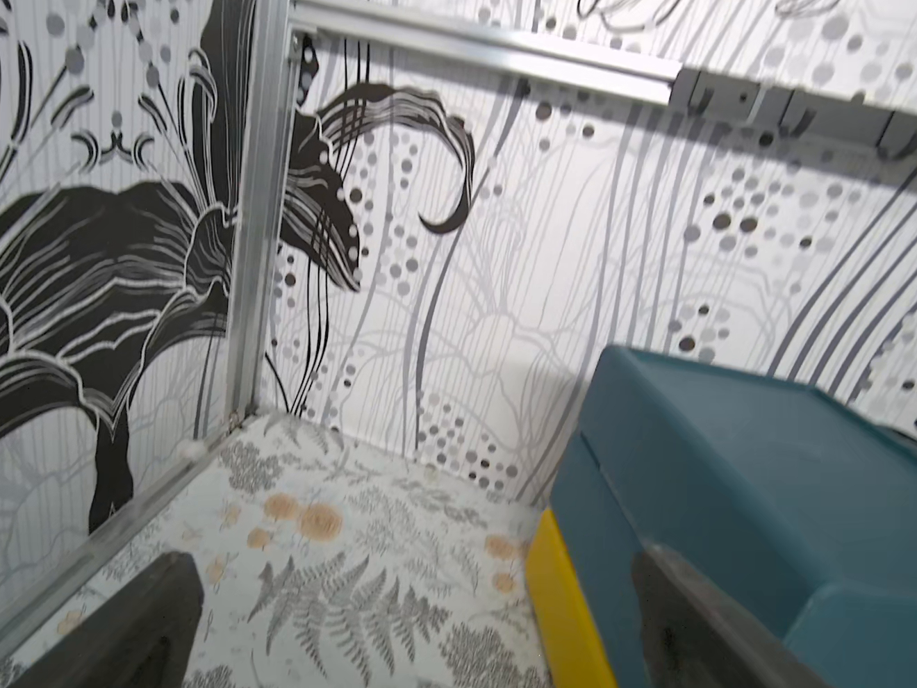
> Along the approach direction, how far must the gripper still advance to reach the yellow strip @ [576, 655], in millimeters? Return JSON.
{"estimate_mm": 112}
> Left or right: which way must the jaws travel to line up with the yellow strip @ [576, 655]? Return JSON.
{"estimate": "right"}
